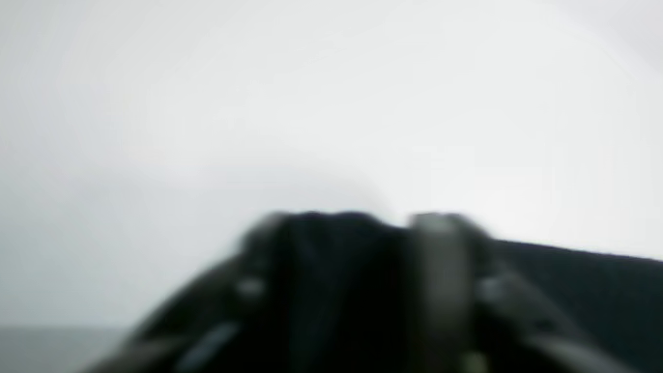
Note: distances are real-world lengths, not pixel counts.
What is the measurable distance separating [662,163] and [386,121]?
0.245 ft

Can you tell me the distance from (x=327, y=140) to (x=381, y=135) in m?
0.014

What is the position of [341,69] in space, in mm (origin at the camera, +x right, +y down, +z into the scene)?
(3, -31, 144)

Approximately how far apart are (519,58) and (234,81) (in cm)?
7.7

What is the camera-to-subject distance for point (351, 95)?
0.468ft

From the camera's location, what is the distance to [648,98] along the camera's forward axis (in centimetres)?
14.2

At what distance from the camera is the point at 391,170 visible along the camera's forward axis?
13.7 cm

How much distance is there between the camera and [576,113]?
0.141m

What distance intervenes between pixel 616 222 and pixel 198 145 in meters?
0.111

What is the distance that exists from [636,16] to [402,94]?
0.232 ft

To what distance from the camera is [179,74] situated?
0.482ft

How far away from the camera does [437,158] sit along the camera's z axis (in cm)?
13.8

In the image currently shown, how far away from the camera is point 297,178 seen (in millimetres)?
138

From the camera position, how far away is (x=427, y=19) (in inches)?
5.83

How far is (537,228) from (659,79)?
0.055 m

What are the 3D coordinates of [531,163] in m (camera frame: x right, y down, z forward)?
(0.053, -0.006, 0.138)

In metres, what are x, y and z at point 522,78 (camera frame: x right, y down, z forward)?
(0.052, -0.029, 0.144)

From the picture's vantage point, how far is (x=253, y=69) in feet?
0.479
